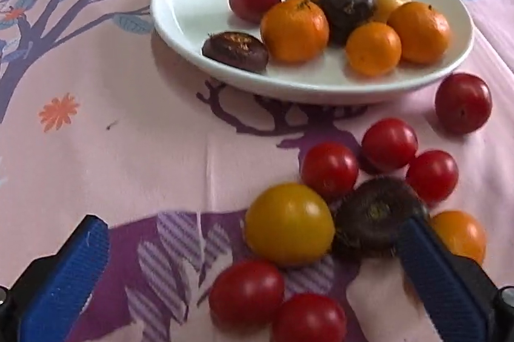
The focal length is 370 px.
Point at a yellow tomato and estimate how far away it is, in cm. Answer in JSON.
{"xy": [290, 223], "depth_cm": 14.6}
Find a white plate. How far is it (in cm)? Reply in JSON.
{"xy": [191, 11], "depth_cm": 29.4}
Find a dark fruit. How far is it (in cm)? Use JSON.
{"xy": [376, 217], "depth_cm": 15.2}
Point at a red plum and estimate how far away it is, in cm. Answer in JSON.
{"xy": [461, 103], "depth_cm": 20.0}
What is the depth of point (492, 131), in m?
0.22
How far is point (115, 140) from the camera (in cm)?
21.4
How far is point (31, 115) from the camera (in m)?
0.23
